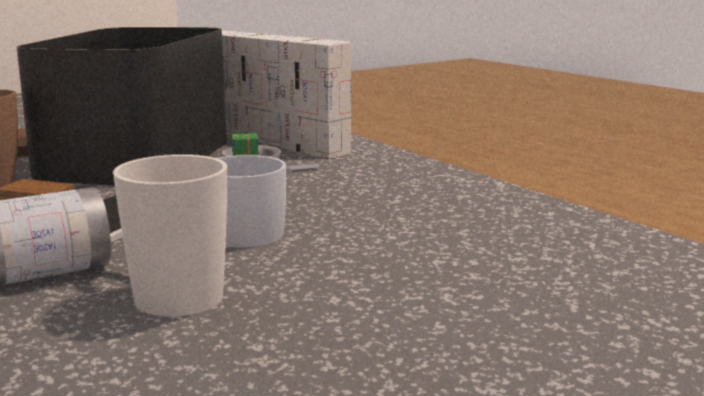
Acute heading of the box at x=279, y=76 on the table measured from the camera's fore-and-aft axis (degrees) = 47 degrees
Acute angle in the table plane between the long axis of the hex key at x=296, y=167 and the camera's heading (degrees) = 71 degrees
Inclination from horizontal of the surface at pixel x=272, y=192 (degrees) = 89 degrees
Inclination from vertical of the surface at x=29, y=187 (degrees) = 89 degrees
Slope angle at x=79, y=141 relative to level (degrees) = 90 degrees
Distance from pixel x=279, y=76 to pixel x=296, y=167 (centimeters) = 14cm
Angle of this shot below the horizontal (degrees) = 17 degrees
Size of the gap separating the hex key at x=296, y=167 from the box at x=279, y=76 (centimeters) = 4cm
